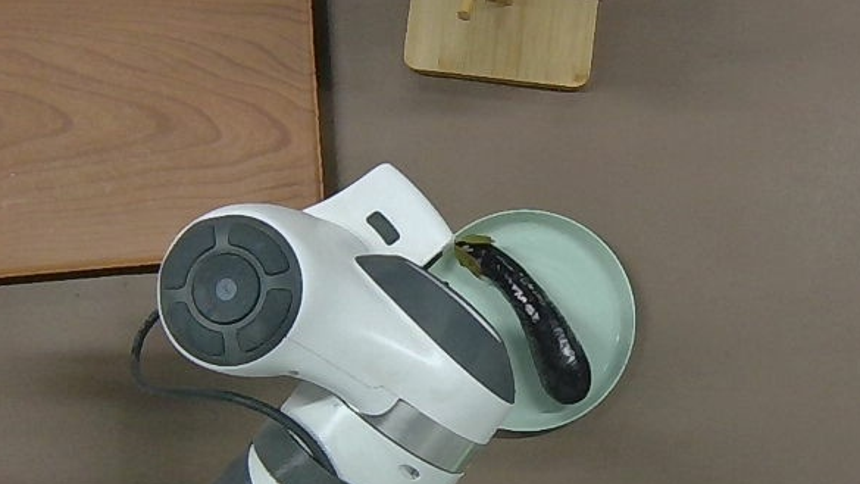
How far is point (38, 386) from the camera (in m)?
0.84
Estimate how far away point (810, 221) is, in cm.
86.1
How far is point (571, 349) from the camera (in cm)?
82.0
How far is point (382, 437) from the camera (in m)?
0.47
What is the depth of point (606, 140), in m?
0.87
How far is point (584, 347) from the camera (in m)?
0.84
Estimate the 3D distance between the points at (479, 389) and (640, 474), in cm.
38.8
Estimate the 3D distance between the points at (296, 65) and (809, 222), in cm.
45.9
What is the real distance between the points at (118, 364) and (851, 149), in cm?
64.9
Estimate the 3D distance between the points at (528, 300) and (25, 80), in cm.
47.6
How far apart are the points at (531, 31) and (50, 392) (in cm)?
50.6
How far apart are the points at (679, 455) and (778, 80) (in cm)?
33.5
